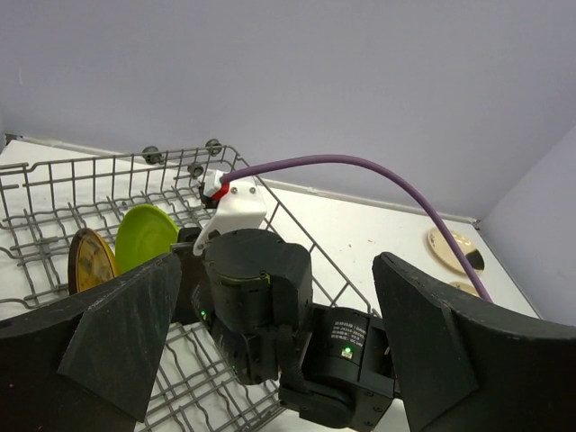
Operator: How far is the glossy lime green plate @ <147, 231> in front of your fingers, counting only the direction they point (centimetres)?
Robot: around 18.0 centimetres
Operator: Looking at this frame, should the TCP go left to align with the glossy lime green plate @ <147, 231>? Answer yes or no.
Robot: yes
